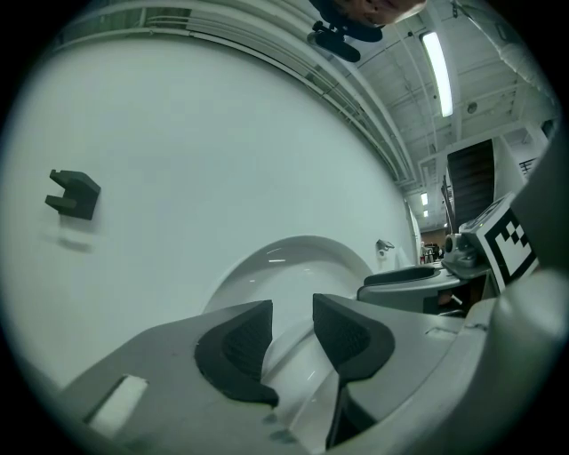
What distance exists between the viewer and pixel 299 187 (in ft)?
1.976

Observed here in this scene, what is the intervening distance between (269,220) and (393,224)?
6.090 ft

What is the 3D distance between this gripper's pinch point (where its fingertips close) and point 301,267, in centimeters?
9.2

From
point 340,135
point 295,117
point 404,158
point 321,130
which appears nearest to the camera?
point 295,117

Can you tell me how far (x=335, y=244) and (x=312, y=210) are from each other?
419mm

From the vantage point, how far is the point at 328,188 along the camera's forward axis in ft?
2.446

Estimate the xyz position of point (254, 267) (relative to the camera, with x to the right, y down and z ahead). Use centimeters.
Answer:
(-3.9, 4.7, 15.5)

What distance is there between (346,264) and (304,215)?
0.367 m

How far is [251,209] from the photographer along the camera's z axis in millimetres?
443

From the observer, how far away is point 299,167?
63.6 centimetres

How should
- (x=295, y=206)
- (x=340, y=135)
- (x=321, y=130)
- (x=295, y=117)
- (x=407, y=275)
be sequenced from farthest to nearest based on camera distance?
(x=340, y=135) → (x=321, y=130) → (x=295, y=117) → (x=295, y=206) → (x=407, y=275)

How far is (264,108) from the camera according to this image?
0.598m

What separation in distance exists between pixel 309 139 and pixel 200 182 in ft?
2.342

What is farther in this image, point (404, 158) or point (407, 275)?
point (404, 158)

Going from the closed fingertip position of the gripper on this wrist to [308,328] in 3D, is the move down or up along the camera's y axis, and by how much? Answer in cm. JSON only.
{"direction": "down", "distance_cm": 9.3}

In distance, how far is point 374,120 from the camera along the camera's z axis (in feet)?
4.026

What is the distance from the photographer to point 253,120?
53.6 cm

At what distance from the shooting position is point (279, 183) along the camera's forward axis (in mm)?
539

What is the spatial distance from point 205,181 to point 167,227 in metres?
0.177

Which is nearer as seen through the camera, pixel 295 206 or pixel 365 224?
pixel 295 206

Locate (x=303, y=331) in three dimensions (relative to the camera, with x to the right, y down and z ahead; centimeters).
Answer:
(2.3, 14.7, 16.3)

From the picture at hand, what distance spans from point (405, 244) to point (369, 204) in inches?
67.98

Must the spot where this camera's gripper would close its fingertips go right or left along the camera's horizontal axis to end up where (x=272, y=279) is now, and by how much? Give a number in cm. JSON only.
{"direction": "left", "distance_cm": 2.8}

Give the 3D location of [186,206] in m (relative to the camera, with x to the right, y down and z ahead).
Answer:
(-0.287, -0.060, 0.326)

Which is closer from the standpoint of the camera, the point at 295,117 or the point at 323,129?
the point at 295,117

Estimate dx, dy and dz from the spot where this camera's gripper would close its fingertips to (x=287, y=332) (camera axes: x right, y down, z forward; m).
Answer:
(-0.008, 0.087, 0.042)

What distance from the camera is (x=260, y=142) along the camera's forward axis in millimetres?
529
